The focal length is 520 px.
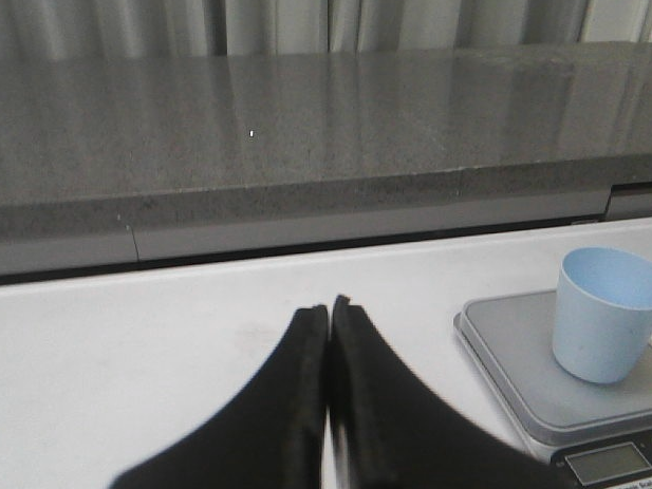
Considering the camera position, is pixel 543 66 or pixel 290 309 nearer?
pixel 290 309

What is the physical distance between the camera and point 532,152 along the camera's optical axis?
63.0 centimetres

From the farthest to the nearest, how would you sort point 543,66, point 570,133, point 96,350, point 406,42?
point 406,42, point 543,66, point 570,133, point 96,350

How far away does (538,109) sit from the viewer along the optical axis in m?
0.77

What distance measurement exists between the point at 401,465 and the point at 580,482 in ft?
1.16

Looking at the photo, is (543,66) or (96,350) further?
(543,66)

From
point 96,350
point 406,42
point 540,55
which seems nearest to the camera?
point 96,350

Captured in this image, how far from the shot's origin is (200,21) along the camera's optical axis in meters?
1.03

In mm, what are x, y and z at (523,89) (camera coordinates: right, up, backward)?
(331, 260, -860)

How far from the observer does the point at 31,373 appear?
46.3 cm

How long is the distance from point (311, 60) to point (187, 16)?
264 mm

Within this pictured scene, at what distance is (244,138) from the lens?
2.209 ft

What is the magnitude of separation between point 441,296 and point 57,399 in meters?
0.37

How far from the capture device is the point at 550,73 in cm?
94.6

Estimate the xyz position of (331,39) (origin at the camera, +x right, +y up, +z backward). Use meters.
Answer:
(0.011, 0.440, -1.098)

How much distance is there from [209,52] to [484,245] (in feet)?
2.38

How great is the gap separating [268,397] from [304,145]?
1.937 feet

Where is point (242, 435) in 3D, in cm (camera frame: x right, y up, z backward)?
(-1.1, -2.5, -6.9)

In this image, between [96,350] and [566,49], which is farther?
[566,49]

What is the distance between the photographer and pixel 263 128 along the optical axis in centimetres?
70.3

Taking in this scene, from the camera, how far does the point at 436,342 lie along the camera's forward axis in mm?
491

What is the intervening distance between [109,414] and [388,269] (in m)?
0.31

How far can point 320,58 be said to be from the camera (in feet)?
3.42
